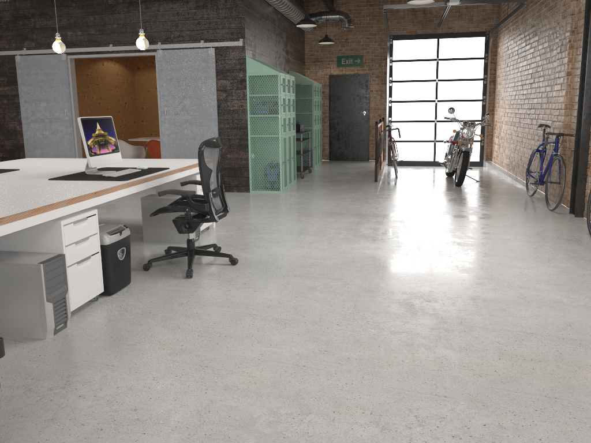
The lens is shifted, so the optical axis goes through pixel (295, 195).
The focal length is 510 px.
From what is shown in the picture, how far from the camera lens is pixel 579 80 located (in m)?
6.19

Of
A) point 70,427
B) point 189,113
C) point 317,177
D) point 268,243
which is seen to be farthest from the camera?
point 317,177

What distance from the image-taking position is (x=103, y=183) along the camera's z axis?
386cm

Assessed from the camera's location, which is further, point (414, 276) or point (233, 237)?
point (233, 237)

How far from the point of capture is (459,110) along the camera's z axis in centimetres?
1204

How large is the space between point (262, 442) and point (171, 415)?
0.45 meters

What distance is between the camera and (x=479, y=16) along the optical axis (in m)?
11.6

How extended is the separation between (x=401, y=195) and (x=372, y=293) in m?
4.21

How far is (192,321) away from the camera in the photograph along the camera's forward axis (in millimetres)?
3205

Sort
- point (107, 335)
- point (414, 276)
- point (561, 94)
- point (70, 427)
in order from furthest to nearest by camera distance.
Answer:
point (561, 94) → point (414, 276) → point (107, 335) → point (70, 427)

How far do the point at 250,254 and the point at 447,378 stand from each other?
2.47 meters

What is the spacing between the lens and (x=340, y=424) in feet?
7.00

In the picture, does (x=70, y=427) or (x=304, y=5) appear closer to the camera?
(x=70, y=427)

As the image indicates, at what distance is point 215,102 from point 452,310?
558cm

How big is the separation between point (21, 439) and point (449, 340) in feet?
7.07

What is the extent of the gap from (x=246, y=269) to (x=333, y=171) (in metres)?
6.69

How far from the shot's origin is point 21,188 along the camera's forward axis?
365cm

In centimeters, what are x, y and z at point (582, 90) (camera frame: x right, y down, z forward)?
(332, -121, 592)

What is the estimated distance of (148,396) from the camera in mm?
2366

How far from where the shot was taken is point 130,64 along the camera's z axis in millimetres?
13305

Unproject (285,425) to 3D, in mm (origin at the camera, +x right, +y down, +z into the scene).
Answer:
(-40, 961, 2136)

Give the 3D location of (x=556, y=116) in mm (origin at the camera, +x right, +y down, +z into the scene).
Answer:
(3513, -1061, 6875)

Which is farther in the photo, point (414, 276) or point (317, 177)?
point (317, 177)
